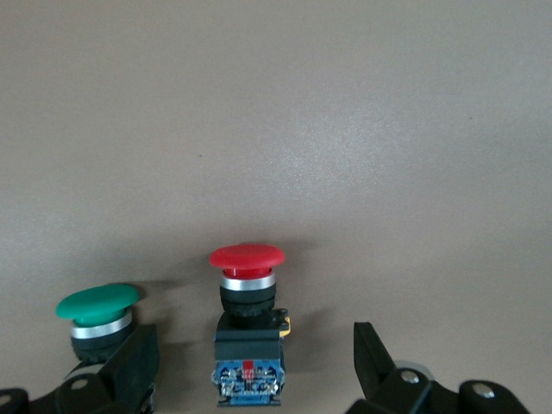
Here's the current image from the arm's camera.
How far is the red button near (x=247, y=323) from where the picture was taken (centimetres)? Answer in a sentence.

The range from the camera to the red button near (x=247, y=323) is 17.5 centimetres.

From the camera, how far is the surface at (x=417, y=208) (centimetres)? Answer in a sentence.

The distance between the lens and the surface at (x=417, y=208) is 19.4 centimetres.

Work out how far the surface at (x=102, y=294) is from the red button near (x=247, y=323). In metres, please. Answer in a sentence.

The red button near (x=247, y=323) lies at a distance from the surface at (x=102, y=294) of about 0.081 metres.

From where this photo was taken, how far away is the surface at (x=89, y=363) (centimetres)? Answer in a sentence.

The surface at (x=89, y=363) appears at a camera distance of 17.0 centimetres.

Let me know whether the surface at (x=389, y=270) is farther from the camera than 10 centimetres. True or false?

true

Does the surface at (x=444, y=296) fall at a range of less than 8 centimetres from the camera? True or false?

false

